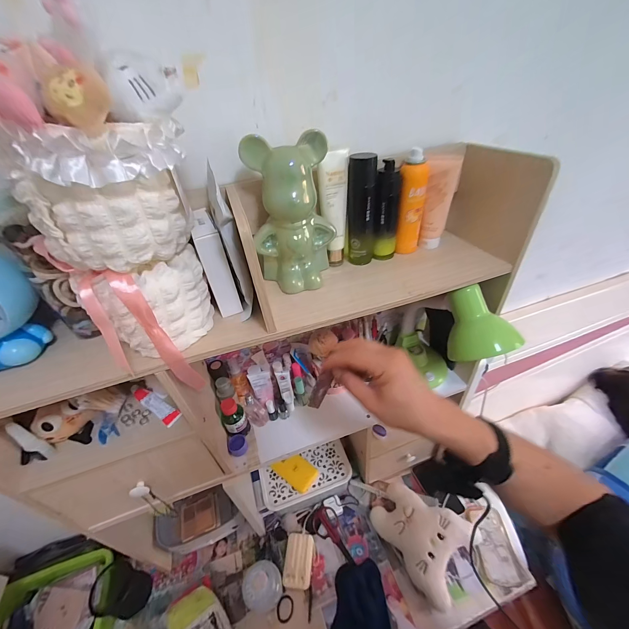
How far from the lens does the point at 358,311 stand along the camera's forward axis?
1.315 ft

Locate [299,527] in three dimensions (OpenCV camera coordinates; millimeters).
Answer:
(-36, 521, 695)

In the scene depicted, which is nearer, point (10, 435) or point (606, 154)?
point (10, 435)

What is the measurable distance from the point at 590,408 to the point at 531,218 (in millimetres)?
767

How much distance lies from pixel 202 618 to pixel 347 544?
0.32m

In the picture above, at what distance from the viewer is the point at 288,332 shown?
0.38 metres

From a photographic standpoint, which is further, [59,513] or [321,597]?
[321,597]

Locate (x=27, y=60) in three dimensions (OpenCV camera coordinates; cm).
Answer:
(-21.6, -19.1, 21.4)

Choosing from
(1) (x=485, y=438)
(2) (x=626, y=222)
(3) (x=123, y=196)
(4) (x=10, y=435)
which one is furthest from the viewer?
(2) (x=626, y=222)

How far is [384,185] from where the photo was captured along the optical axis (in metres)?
0.43

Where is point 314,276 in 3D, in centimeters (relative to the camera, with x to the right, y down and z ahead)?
(0.0, -5.9, 44.3)

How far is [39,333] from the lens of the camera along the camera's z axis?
36.1 centimetres

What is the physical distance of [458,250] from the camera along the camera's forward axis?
483 mm

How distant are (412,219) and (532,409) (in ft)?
2.48

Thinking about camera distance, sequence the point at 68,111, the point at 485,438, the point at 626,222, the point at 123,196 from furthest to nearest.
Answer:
the point at 626,222
the point at 485,438
the point at 123,196
the point at 68,111

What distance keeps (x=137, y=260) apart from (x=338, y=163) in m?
0.29

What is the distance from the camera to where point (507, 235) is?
43.7 centimetres

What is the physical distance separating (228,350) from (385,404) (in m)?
0.20

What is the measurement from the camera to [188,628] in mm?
533

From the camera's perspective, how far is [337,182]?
0.42m

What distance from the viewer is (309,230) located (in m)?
0.41

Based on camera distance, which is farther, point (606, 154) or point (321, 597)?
point (606, 154)

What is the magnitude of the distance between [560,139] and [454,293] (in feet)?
2.49
